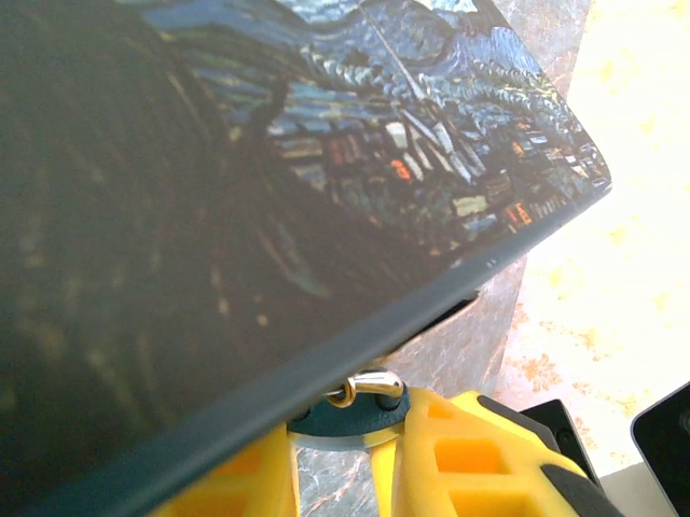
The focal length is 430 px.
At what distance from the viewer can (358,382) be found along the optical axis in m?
0.077

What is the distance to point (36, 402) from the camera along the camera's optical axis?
4.0 cm

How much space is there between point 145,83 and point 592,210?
2.084 feet

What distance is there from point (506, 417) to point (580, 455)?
0.048 m

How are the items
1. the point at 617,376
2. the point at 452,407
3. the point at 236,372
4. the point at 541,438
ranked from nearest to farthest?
the point at 236,372, the point at 452,407, the point at 541,438, the point at 617,376

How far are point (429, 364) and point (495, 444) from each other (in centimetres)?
32.9

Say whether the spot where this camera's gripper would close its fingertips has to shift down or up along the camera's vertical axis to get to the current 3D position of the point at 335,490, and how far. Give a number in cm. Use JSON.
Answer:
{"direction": "down", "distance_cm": 13.5}

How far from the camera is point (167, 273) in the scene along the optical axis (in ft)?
0.159

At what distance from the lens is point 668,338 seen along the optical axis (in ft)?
1.697

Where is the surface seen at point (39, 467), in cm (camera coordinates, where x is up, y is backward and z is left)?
(-1.9, -3.9, 2.8)

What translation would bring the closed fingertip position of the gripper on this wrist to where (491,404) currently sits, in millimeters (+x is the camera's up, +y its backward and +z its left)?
(-14, -48, -50)

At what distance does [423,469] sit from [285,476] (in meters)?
0.020

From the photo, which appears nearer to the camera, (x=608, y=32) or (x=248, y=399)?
(x=248, y=399)

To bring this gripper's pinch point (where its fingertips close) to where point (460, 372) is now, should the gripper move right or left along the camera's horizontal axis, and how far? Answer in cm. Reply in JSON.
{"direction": "right", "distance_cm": 12.9}

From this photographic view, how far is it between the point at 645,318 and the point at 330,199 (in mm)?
615

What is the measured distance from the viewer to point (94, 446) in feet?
0.133

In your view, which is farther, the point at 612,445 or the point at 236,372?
the point at 612,445

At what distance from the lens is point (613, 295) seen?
554 millimetres

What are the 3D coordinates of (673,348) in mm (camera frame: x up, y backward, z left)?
(-109, -514, -409)

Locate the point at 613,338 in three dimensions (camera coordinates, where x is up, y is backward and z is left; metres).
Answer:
(-0.104, -0.553, -0.361)

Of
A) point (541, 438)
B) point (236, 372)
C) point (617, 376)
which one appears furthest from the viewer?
point (617, 376)

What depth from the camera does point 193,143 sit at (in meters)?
0.055

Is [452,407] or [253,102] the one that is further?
[452,407]

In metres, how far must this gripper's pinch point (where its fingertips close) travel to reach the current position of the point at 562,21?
0.507

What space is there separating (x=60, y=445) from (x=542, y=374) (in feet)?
2.186

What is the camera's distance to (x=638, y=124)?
0.538 m

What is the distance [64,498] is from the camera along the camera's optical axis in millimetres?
39
